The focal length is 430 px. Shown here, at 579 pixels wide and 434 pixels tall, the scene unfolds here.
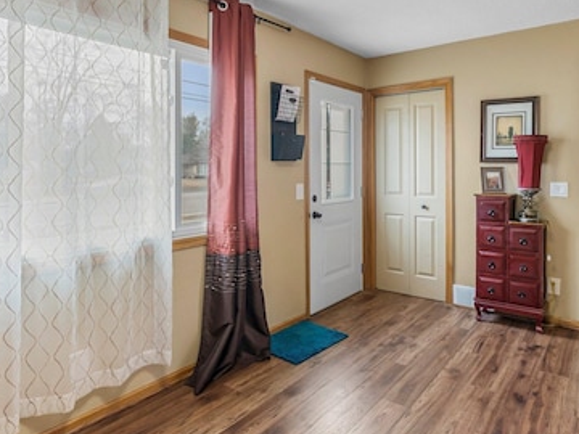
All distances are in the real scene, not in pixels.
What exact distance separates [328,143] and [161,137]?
193 centimetres

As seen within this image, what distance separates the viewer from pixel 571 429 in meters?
2.23

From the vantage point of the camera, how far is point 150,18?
2.31m

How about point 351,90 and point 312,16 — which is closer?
point 312,16

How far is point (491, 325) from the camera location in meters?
3.59

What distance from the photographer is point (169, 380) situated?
2725 mm

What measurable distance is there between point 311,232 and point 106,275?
6.15 feet

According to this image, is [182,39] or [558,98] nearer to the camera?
[182,39]

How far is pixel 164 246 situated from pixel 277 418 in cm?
109

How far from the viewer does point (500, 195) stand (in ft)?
11.7

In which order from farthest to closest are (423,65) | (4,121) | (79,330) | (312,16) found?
(423,65)
(312,16)
(79,330)
(4,121)

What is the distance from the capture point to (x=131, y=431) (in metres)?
2.30

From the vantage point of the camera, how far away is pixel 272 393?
8.66 ft

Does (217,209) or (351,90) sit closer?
(217,209)

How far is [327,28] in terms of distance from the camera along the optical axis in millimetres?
3443

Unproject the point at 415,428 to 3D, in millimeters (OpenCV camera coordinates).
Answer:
(638, 1044, 2282)

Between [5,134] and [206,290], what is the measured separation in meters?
1.46

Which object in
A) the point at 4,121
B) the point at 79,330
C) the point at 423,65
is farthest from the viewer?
the point at 423,65

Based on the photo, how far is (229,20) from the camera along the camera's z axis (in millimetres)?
2691

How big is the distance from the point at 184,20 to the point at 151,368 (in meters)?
2.08

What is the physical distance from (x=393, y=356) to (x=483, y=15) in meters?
2.60

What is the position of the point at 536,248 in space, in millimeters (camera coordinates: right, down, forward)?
(1934, 230, 3368)

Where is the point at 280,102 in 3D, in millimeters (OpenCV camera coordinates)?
(-64, -888, 3214)
